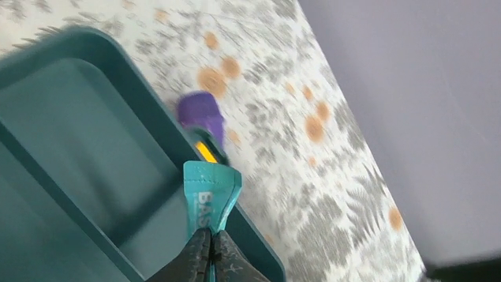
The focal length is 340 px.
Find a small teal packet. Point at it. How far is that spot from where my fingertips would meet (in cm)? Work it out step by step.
Where the fingertips would meet: at (210, 235), depth ≈ 14.9 cm
Small teal packet: at (212, 180), depth ≈ 14.2 cm
Forward = object depth - fingertip depth = 14.2 - 14.9 = -0.7 cm
Right of the fingertips ≈ 0.1 cm
Down from the fingertips ≈ -2.4 cm
Straight-line distance = sqrt(forward^2 + right^2 + down^2) = sqrt((-0.7)^2 + 0.1^2 + (-2.4)^2) = 2.5 cm
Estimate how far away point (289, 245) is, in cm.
43.2
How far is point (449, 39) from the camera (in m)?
0.448
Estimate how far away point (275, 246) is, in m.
0.417
